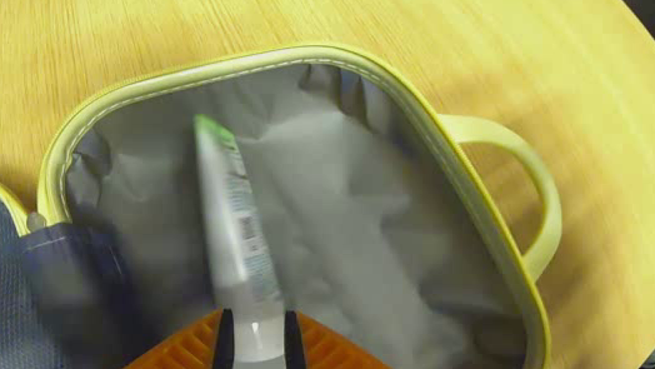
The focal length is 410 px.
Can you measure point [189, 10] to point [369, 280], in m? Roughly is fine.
Around 0.29 m.
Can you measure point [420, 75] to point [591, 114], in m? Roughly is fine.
Around 0.24 m.
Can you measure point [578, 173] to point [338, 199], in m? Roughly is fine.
Around 0.26 m.
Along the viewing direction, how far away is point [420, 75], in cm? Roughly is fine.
Roughly 34 cm.
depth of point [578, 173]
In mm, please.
Depth: 354 mm.
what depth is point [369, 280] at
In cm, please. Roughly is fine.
I'd estimate 27 cm.
